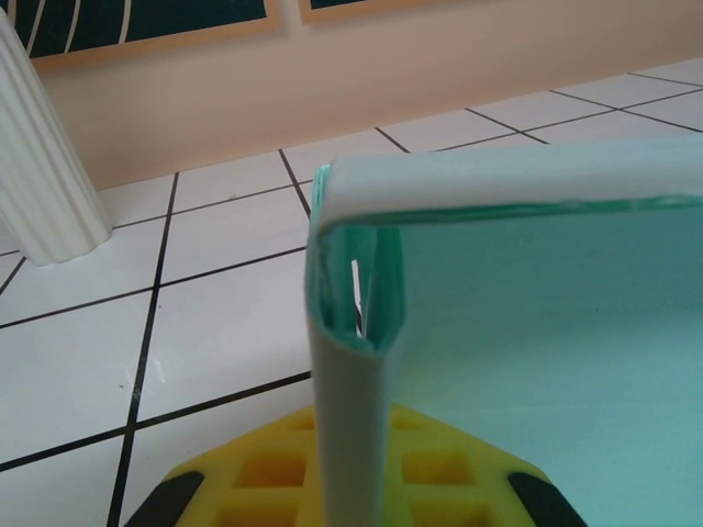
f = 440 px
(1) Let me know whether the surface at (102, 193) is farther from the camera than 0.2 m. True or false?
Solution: true
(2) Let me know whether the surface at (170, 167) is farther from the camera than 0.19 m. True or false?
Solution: true
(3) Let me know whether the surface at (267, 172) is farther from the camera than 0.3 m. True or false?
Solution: true
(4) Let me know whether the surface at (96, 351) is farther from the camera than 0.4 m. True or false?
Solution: false
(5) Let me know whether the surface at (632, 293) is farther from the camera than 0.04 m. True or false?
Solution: true
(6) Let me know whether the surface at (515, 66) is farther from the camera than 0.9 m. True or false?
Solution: false
